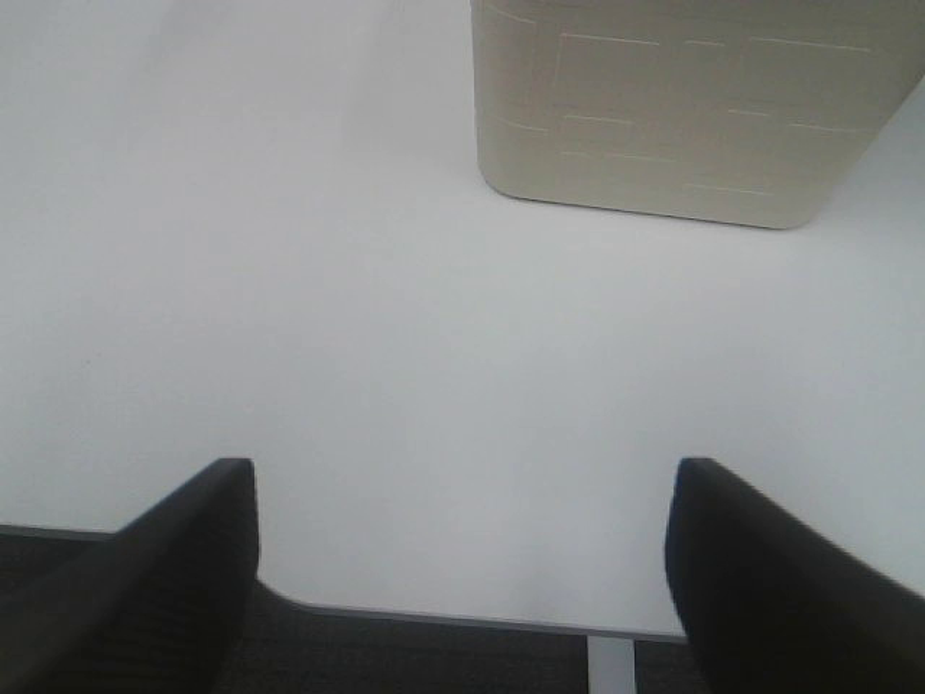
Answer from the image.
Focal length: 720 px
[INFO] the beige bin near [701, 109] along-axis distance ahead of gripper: 27 cm
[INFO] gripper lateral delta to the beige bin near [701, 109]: 12 cm to the right
